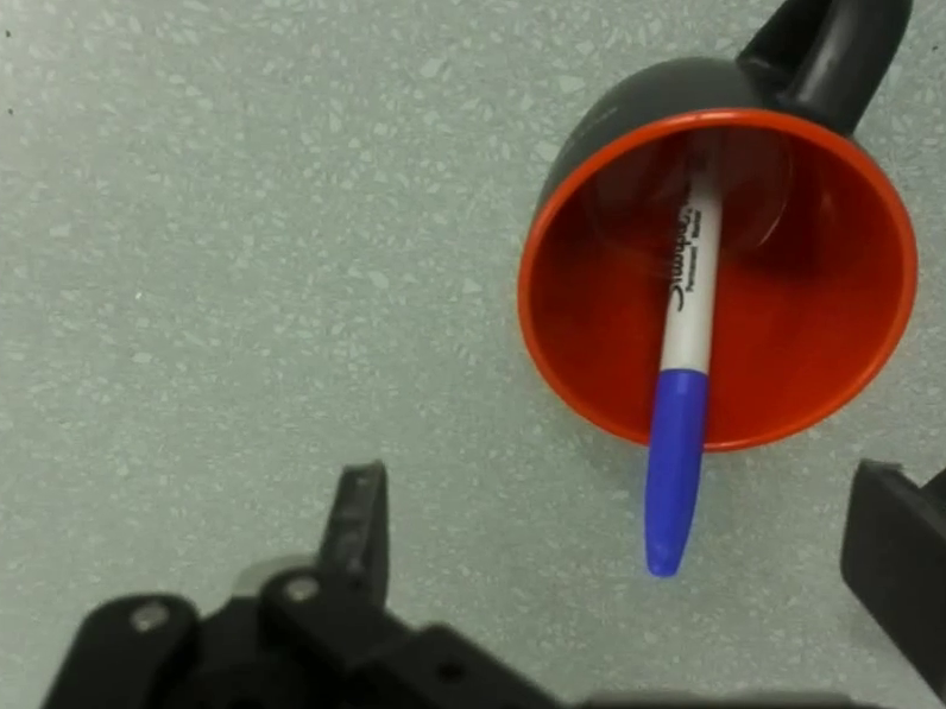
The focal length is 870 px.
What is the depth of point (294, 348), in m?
0.338
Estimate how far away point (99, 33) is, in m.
0.279
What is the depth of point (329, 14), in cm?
26.5
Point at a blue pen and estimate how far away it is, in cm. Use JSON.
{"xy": [675, 448], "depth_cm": 21.0}
